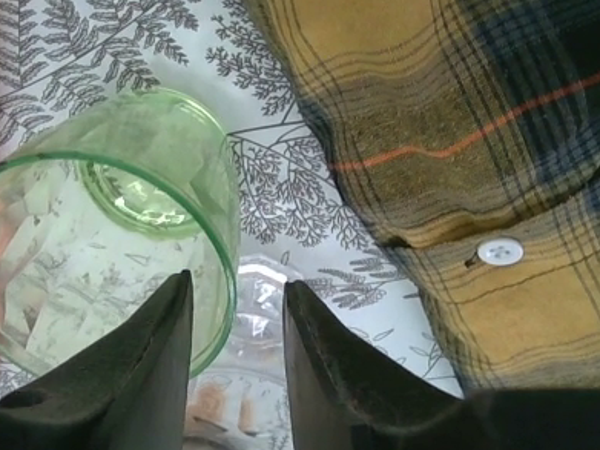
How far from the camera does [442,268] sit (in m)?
0.19

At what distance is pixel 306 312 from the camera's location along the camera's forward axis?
0.381ft

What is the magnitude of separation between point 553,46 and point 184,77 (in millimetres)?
109

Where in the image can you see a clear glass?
(244, 430)

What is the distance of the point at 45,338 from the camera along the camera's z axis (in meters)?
0.16

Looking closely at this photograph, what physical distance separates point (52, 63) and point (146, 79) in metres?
0.03

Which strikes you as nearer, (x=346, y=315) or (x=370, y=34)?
(x=370, y=34)

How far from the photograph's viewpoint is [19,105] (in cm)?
20.2

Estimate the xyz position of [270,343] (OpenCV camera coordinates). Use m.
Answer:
(-0.012, 0.049, 0.250)

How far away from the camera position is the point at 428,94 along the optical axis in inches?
6.33

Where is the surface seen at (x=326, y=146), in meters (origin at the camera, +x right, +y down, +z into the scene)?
(0.008, -0.024, 0.190)

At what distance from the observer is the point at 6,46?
191 mm

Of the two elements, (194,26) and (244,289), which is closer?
(194,26)

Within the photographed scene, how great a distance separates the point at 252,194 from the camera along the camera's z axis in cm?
21.7

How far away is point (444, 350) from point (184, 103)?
0.428 feet

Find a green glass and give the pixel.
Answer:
(80, 232)

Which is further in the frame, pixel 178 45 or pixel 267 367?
pixel 267 367

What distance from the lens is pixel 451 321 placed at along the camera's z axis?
0.21 m

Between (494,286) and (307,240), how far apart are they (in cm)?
6.8
